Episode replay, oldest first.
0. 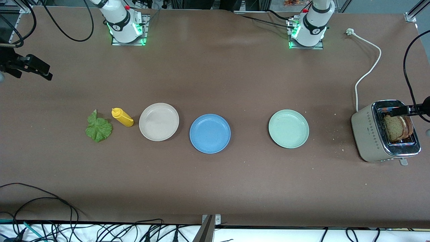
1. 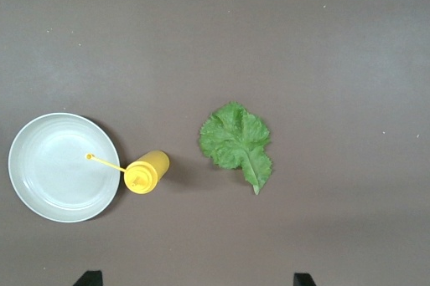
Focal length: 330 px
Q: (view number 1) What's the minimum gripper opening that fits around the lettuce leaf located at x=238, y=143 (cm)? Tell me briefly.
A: About 14.3 centimeters.
